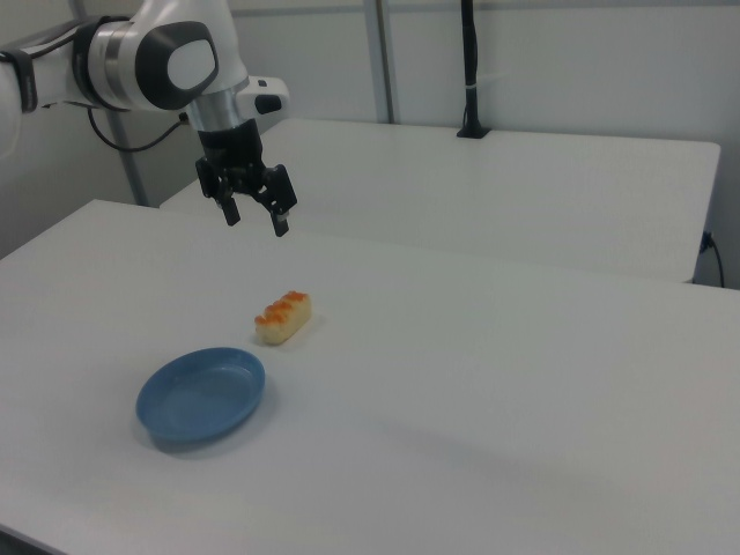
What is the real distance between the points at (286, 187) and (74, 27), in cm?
30.7
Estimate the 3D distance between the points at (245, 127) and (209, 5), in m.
0.154
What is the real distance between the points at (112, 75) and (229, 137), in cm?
16.7
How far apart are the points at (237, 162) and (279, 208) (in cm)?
8.1
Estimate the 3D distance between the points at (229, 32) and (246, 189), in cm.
20.2
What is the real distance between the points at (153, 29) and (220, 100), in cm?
12.4
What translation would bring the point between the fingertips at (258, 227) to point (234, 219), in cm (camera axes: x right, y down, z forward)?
-3.8, -1.3, 1.8
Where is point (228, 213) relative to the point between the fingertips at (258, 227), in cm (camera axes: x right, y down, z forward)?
-4.4, -2.0, 0.6
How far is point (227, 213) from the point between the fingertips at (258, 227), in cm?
5.0
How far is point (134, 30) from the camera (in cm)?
74.4
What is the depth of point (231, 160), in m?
0.897
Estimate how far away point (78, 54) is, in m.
0.772
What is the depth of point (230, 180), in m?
0.949
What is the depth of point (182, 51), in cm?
75.2
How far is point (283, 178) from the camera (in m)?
0.918
